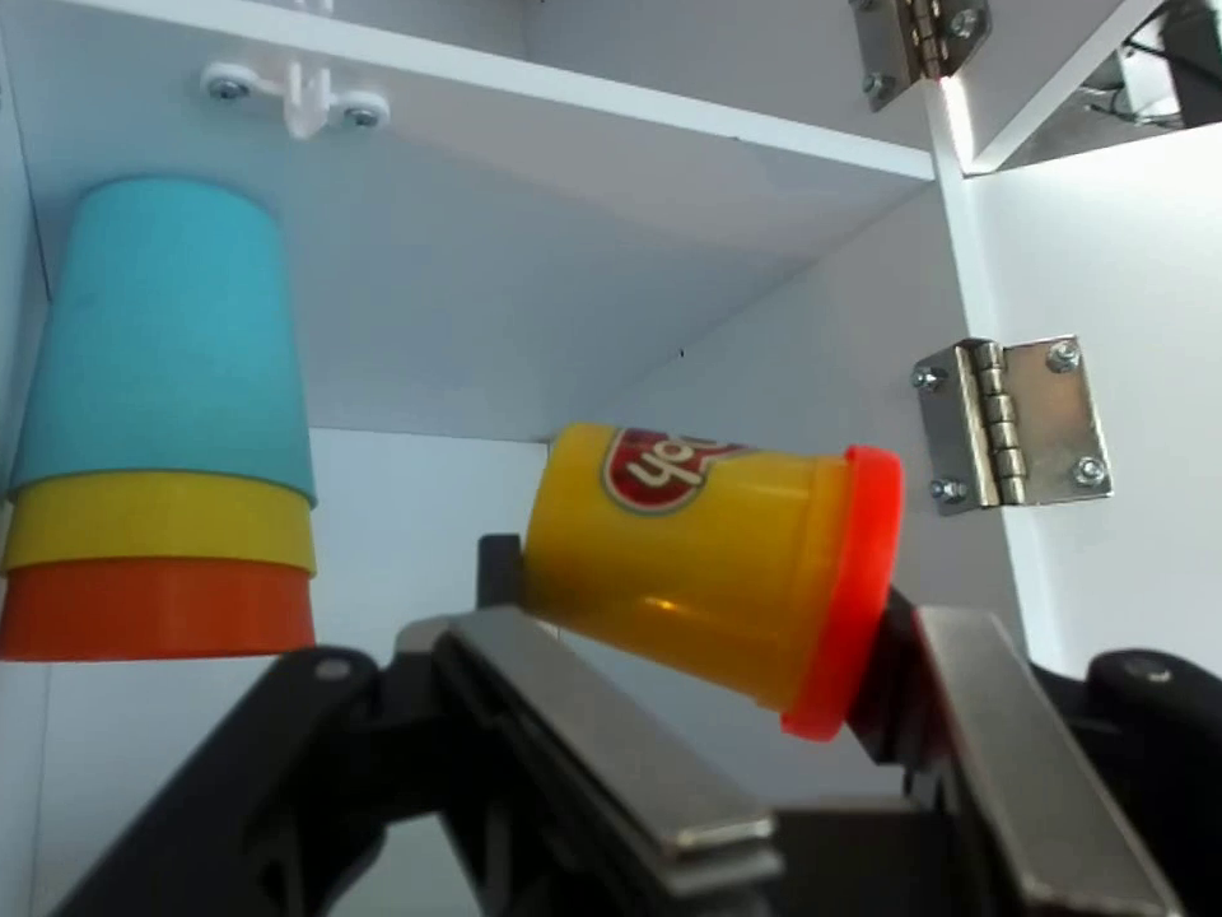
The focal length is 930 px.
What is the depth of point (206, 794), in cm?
8.8
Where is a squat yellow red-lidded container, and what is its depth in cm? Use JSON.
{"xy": [696, 553], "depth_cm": 14.4}
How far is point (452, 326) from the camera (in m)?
0.346
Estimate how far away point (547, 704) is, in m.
0.098
